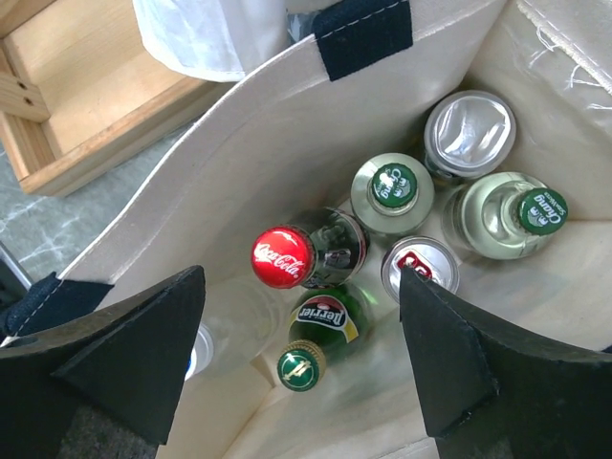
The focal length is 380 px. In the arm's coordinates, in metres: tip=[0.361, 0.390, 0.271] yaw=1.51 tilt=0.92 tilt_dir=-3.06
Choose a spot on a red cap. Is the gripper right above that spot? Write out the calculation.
Red cap: pixel (283, 257)
Where the gripper would land: (305, 272)
Offset right in the image ≈ -0.008 m
Offset up in the image ≈ 0.006 m
Image right, in the arm's axes = (cos(yaw), sin(yaw)) = (cos(1.51), sin(1.51)) = (0.061, 0.998)
Image up, in the arm's axes = (-sin(yaw), cos(yaw)) = (-0.998, 0.061)
Move = offset right × image right + offset up × image up = -0.008 × (0.061, 0.998) + 0.006 × (-0.998, 0.061) = (-0.006, -0.008) m
Target = tip + move = (0.361, 0.390) + (-0.006, -0.008) = (0.355, 0.382) m
Distance to move = √((-0.006)² + (-0.008)²) = 0.010 m
Lined up (within 0.02 m)? 0.010 < 0.02, so yes
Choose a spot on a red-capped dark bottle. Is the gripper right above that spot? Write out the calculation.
Red-capped dark bottle: pixel (317, 229)
Where the gripper would land: (305, 272)
Offset right in the image ≈ -0.005 m, after correcting for the viewing angle (in raw pixels, the point is right of the landing spot)
Offset up in the image ≈ 0.020 m
Image right, in the arm's axes = (cos(yaw), sin(yaw)) = (cos(1.51), sin(1.51)) = (0.061, 0.998)
Image up, in the arm's axes = (-sin(yaw), cos(yaw)) = (-0.998, 0.061)
Move = offset right × image right + offset up × image up = -0.005 × (0.061, 0.998) + 0.020 × (-0.998, 0.061) = (-0.020, -0.004) m
Target = tip + move = (0.361, 0.390) + (-0.020, -0.004) = (0.341, 0.386) m
Distance to move = √((-0.020)² + (-0.004)²) = 0.02040 m
Lined up (within 0.02 m)? 0.02040 ≥ 0.02, so no
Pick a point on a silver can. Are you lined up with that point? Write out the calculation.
Silver can: pixel (427, 255)
Where the gripper would land: (305, 272)
Offset right in the image ≈ 0.061 m
Offset up in the image ≈ 0.003 m
Image right, in the arm's axes = (cos(yaw), sin(yaw)) = (cos(1.51), sin(1.51)) = (0.061, 0.998)
Image up, in the arm's axes = (-sin(yaw), cos(yaw)) = (-0.998, 0.061)
Move = offset right × image right + offset up × image up = 0.061 × (0.061, 0.998) + 0.003 × (-0.998, 0.061) = (0.001, 0.061) m
Target = tip + move = (0.361, 0.390) + (0.001, 0.061) = (0.362, 0.451) m
Distance to move = √(0.001² + 0.061²) = 0.061 m
Lined up (within 0.02 m)? 0.061 ≥ 0.02, so no
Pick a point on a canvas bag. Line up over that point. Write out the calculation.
Canvas bag: pixel (281, 145)
Where the gripper would land: (305, 272)
Offset right in the image ≈ -0.025 m
Offset up in the image ≈ 0.068 m
Image right, in the arm's axes = (cos(yaw), sin(yaw)) = (cos(1.51), sin(1.51)) = (0.061, 0.998)
Image up, in the arm's axes = (-sin(yaw), cos(yaw)) = (-0.998, 0.061)
Move = offset right × image right + offset up × image up = -0.025 × (0.061, 0.998) + 0.068 × (-0.998, 0.061) = (-0.069, -0.021) m
Target = tip + move = (0.361, 0.390) + (-0.069, -0.021) = (0.292, 0.369) m
Distance to move = √((-0.069)² + (-0.021)²) = 0.072 m
Already lined up (within 0.02 m)? 0.072 ≥ 0.02, so no
